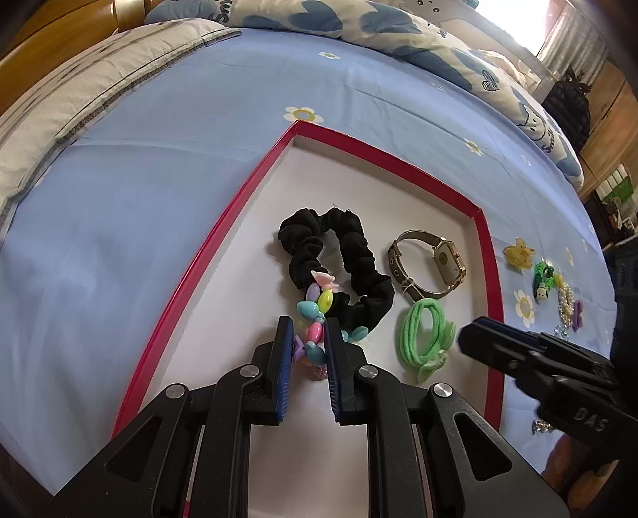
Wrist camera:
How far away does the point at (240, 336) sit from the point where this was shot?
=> 127 millimetres.
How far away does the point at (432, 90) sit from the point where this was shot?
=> 441 millimetres.
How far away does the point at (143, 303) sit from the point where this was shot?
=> 123 millimetres.
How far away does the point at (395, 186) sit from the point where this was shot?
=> 221 millimetres.
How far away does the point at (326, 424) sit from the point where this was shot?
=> 113 millimetres.
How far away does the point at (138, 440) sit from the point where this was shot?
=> 43 millimetres.
